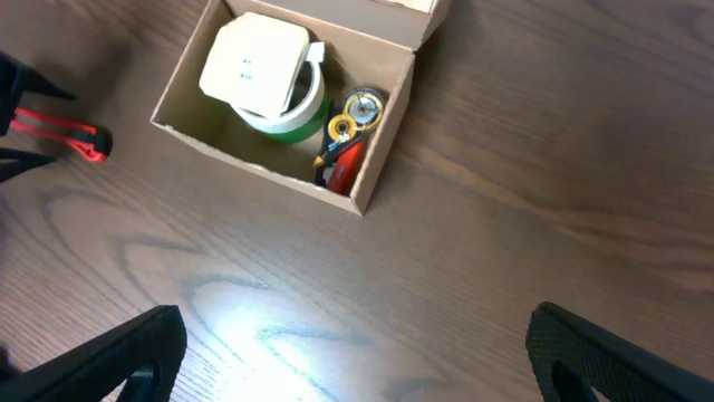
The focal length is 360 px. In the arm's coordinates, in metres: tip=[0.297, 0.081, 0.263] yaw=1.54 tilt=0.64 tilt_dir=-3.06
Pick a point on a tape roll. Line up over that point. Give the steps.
Tape roll: pixel (298, 123)
Where the gripper would land: (378, 291)
Offset right in the picture ≈ -0.071 m
Offset up in the picture ≈ 0.154 m
Picture right, in the arm's axes = (cos(yaw), sin(yaw)) = (cos(1.54), sin(1.54)) = (0.031, 1.000)
Picture up, in the arm's axes = (-sin(yaw), cos(yaw)) = (-1.000, 0.031)
Move = offset right × picture right + offset up × picture up = -0.071 × (0.031, 1.000) + 0.154 × (-1.000, 0.031) = (-0.156, -0.066) m
Target = tip + move = (0.297, 0.081) + (-0.156, -0.066) = (0.141, 0.015) m
Length of the move = √((-0.156)² + (-0.066)²) = 0.169 m
Lined up already (within 0.02 m)? 0.169 ≥ 0.02, so no
